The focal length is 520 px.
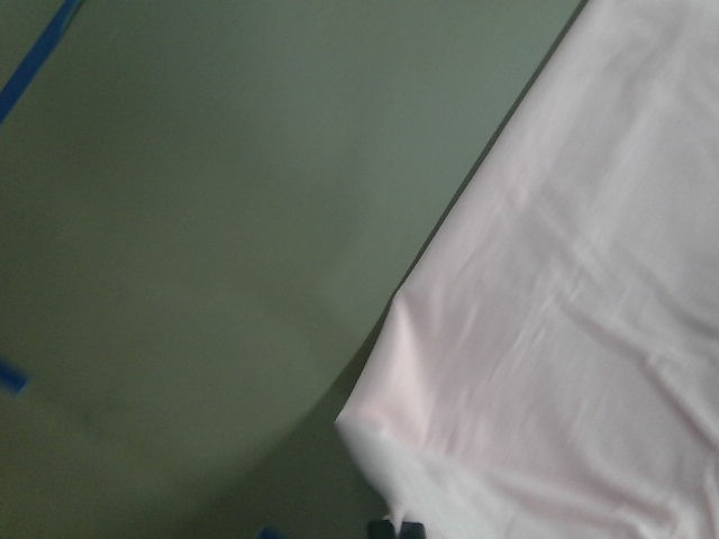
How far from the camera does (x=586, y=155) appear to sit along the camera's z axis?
0.302 metres

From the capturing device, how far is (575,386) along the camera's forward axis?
11.61 inches

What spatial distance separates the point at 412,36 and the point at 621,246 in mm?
170

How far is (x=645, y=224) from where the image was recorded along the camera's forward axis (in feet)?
0.997

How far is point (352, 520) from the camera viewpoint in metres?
0.283

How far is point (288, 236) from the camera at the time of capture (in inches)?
11.31

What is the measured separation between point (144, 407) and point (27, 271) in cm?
9.4

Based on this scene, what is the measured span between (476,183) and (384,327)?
9.7 cm

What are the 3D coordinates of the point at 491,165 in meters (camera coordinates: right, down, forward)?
(0.075, -0.061, 0.298)

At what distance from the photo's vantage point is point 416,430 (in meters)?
0.283

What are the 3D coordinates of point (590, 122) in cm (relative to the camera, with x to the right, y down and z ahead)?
(13.4, -8.7, 30.3)

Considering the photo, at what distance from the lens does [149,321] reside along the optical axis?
0.279 meters

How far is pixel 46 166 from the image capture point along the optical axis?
0.278 m

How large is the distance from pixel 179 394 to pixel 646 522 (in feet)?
0.892

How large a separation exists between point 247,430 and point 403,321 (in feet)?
0.338

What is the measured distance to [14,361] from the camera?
0.893 feet

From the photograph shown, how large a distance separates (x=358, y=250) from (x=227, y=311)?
0.079m

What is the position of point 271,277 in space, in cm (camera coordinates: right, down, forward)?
(-4.9, 0.3, 28.6)
